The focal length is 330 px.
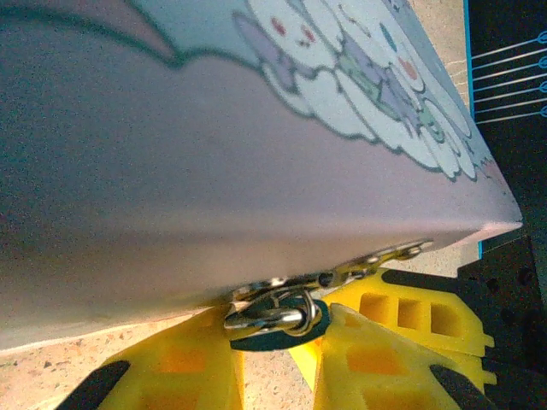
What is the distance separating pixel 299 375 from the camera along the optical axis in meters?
0.204

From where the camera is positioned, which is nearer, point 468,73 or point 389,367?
point 389,367

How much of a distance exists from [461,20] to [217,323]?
1.969 ft

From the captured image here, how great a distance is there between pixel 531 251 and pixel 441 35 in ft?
1.323

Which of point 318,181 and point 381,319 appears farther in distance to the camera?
point 381,319

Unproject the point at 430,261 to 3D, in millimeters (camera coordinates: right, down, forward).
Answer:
(175, 64, 369)

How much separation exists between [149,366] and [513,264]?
13.6 cm

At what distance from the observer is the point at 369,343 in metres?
0.070

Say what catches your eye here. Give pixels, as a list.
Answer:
- cartoon-print tin box (214,154)

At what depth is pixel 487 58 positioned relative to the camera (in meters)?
0.552

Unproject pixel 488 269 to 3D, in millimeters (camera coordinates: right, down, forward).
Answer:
(91, 28, 140)

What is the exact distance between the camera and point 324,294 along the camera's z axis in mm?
124

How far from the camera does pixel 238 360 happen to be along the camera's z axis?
7.1 cm

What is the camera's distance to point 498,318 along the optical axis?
0.115 metres

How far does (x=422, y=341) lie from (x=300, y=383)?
0.391 feet

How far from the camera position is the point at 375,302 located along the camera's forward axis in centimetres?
12.3

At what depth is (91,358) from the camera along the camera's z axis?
0.121m

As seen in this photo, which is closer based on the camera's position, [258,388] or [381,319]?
[381,319]
